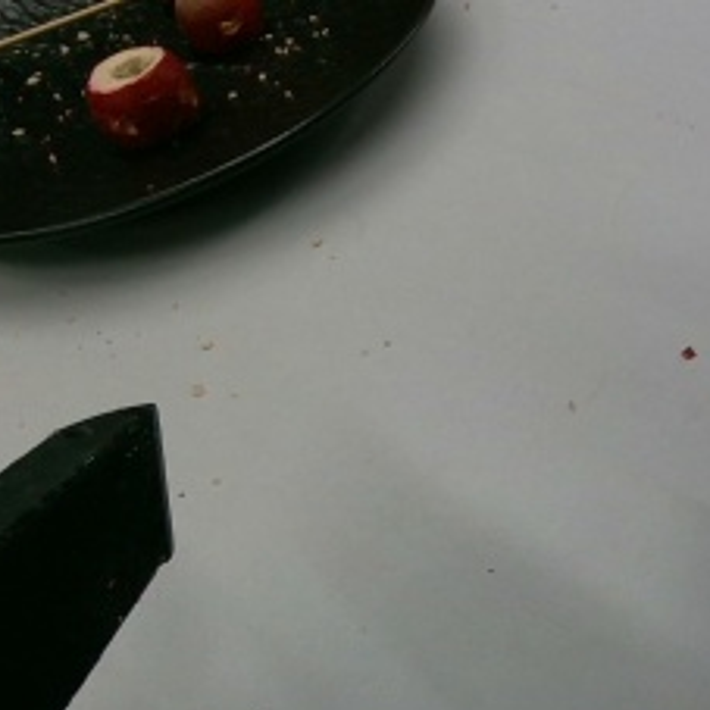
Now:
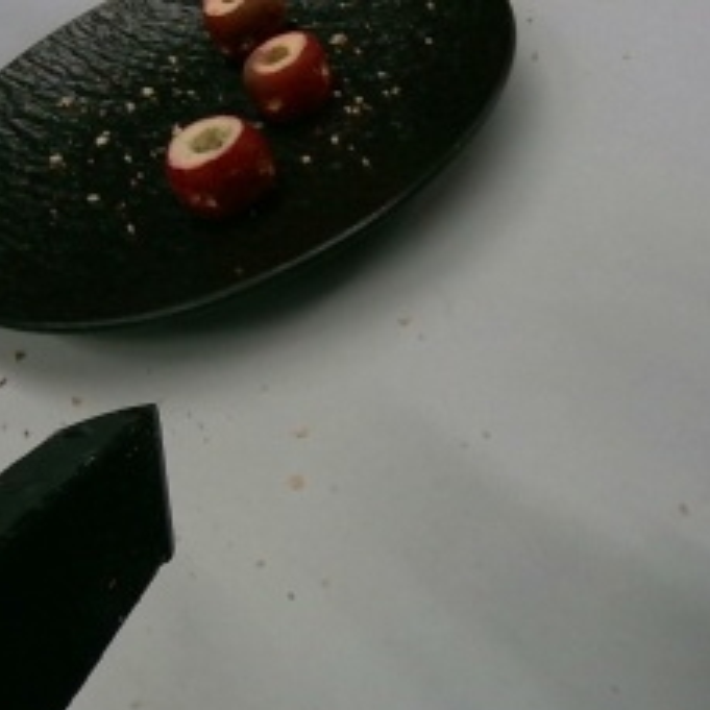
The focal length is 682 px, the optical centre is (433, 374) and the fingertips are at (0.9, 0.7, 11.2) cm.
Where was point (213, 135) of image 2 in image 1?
[135, 64]
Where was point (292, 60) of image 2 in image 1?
out of view
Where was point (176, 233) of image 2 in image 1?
[95, 160]
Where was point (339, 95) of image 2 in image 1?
[270, 37]
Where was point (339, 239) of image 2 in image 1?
[254, 152]
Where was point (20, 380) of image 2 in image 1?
out of view
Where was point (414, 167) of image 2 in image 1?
[333, 92]
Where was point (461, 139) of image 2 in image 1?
[379, 65]
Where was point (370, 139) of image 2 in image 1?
[296, 74]
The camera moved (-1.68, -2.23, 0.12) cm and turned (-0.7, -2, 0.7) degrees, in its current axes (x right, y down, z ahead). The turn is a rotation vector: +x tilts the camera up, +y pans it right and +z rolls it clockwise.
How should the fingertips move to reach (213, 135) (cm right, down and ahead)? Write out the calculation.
Same point in image 1: (135, 64)
Lens distortion: small
Corrected for the turn = (135, 64) rotated by (0.7, 2, -0.7) degrees = (158, 62)
Shift in y = 62 - 135 = -73 px
Pixels from centre = 62 - 374 = -312 px
Depth = (focal length * move down - pixels from centre * move ahead) / shift = (682 * (-2.23) - (-312) * 0.12) / (-73) = (-1520.86 - (-37.44)) / (-73) = -1483.42 / (-73) = 20.3 cm
Right of the camera = (x - centre x) * depth / focal length = (213 - 433) * 20.3 / 682 = -6.5 cm
Down from the camera = (y - centre y) * depth / focal length = (135 - 374) * 20.3 / 682 = -7.1 cm
Offset = (right, down, depth) - fingertips = (-6.5, -7.1, 20.3) - (0.9, 0.7, 11.2) = (-7.4, -7.8, 9.1) cm
Between the fingers? no
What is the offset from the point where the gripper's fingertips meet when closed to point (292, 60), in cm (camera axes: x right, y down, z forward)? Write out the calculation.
Same point in image 1: out of view, so can't triangulate
Estimated depth ≈ 21.6 cm
Right of the camera = (x - centre x) * depth / focal length = (292 - 433) * 21.6 / 682 = -4.5 cm
Down from the camera = (y - centre y) * depth / focal length = (60 - 374) * 21.6 / 682 = -9.9 cm
Offset = (right, down, depth) - fingertips = (-4.5, -9.9, 21.6) - (0.9, 0.7, 11.2) = (-5.4, -10.6, 10.4) cm
Between the fingers? no
